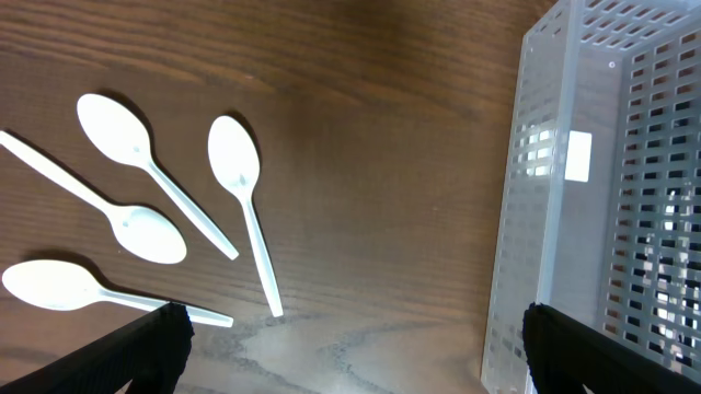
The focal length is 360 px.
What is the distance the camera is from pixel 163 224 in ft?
0.939

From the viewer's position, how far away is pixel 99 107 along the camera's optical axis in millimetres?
276

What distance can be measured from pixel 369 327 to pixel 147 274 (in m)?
0.189

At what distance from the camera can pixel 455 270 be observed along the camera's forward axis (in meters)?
0.314

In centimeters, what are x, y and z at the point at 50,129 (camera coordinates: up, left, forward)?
(5.4, 24.0, 28.0)

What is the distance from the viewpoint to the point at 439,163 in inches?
12.34

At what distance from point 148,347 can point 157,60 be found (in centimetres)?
28.1

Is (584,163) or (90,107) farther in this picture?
(584,163)

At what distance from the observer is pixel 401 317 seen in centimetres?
30.9

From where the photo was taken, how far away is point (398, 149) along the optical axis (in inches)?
12.19

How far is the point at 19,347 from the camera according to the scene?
0.905 ft

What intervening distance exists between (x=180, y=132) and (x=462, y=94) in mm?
244

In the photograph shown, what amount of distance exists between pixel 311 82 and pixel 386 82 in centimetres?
6.4

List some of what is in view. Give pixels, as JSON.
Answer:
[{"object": "clear container", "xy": [613, 164]}]

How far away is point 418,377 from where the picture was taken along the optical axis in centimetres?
31.0

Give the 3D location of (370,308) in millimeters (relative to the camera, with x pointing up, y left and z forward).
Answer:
(-95, -15, 306)
